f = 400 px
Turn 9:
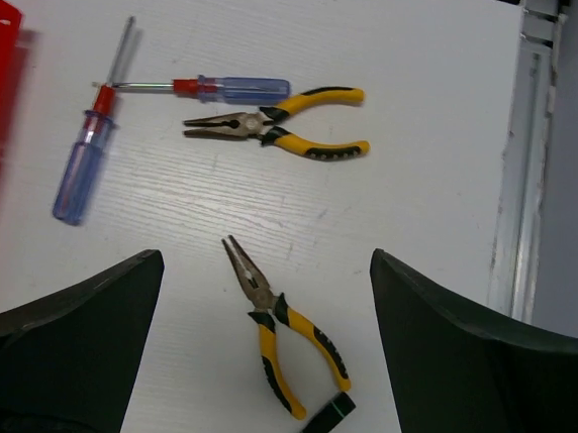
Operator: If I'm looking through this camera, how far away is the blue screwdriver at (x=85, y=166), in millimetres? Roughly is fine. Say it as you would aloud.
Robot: three hundred twenty-seven millimetres
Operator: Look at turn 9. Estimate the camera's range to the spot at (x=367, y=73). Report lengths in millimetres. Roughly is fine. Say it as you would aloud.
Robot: three hundred seventy-eight millimetres
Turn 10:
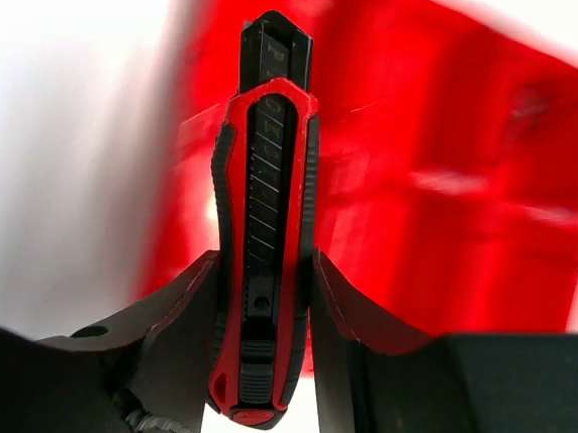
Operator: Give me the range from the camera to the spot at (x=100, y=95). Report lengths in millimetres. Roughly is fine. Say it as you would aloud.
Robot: three hundred one millimetres
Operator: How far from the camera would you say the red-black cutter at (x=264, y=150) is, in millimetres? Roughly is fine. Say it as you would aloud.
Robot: one hundred twenty-six millimetres
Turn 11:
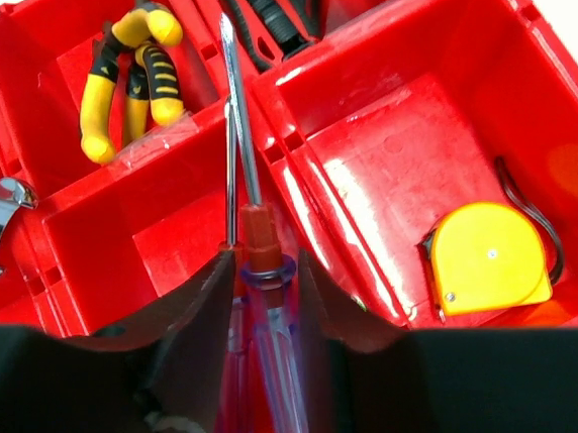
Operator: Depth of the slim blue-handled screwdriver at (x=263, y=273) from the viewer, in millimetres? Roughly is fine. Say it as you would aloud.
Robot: one hundred thirty-nine millimetres
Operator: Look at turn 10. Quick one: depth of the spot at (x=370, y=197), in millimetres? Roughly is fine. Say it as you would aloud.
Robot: three hundred fifty-eight millimetres
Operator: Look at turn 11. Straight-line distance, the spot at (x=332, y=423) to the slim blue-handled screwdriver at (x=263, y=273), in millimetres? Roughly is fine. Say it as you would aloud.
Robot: seventy-six millimetres
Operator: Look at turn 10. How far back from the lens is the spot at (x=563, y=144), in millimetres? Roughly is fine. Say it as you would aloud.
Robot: three hundred seventy-four millimetres
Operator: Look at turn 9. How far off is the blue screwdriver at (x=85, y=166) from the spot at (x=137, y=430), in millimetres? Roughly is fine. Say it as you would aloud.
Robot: two hundred twenty-four millimetres
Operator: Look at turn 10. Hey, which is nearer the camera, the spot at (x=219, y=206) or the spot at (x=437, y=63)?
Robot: the spot at (x=219, y=206)
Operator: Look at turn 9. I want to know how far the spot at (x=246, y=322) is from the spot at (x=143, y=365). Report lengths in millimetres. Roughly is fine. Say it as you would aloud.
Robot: ninety-two millimetres
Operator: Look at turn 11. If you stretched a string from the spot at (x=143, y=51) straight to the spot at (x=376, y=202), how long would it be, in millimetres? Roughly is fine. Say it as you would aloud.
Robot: one hundred fifty-one millimetres
